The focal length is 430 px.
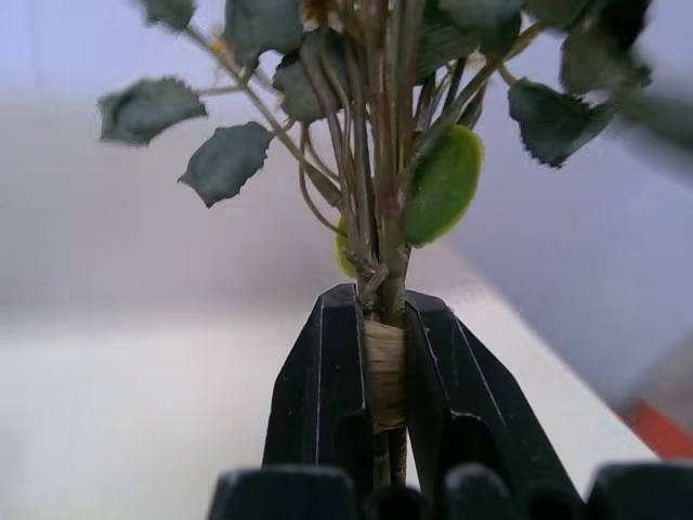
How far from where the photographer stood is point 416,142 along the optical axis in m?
0.089

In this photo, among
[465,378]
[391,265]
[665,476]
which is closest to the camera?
[665,476]

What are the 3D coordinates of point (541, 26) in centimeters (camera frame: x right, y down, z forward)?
(3.8, -4.4, 8.0)

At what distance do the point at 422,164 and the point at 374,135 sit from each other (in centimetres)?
1.2

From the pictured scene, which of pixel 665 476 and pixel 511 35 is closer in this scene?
pixel 665 476

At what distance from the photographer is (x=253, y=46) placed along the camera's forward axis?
0.084 meters

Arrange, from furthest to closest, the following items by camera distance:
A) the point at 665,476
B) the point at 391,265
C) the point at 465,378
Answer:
the point at 391,265 > the point at 465,378 > the point at 665,476

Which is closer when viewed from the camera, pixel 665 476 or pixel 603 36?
pixel 665 476

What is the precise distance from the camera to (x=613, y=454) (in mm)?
323

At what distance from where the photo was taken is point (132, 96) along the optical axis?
9.2 centimetres

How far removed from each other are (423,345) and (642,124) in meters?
0.059

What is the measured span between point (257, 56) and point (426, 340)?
0.214 feet

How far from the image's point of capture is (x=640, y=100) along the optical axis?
7.8cm

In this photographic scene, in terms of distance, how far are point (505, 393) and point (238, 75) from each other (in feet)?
0.274

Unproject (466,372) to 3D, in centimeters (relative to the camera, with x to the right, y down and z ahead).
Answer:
(2.0, 1.8, 6.8)

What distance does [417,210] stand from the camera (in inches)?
3.52

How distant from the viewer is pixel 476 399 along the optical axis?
2.52 inches

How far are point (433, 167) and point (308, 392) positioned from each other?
2.08 inches

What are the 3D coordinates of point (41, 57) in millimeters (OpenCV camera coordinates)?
(-354, -240, 500)

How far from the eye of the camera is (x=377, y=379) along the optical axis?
80mm

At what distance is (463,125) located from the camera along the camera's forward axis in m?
0.090
